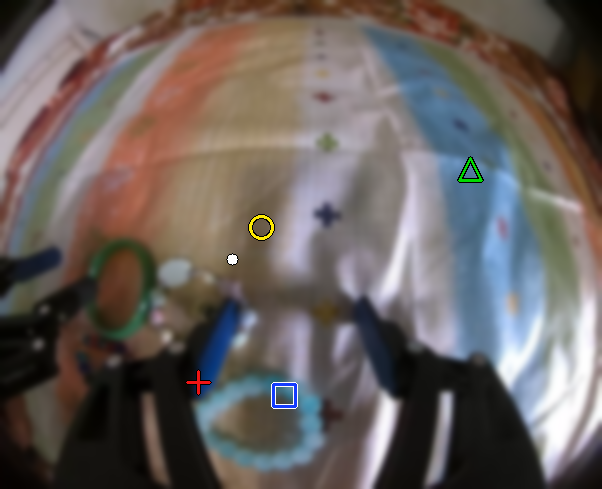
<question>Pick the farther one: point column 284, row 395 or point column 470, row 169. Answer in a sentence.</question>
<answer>My answer is point column 470, row 169.</answer>
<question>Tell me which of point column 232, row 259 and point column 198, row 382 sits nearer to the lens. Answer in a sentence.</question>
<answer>I'd say point column 198, row 382.</answer>
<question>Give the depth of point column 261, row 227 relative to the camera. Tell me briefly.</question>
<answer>Close to 131 mm.</answer>
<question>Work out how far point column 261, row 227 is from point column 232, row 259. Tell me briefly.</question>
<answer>approx 25 mm</answer>
